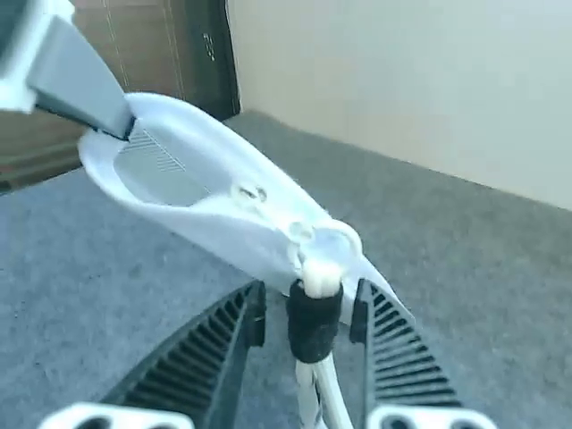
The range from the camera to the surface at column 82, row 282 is 36 cm.
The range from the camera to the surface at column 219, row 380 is 9 cm.
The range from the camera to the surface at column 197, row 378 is 9 cm.
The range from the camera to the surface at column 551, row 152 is 41 cm.
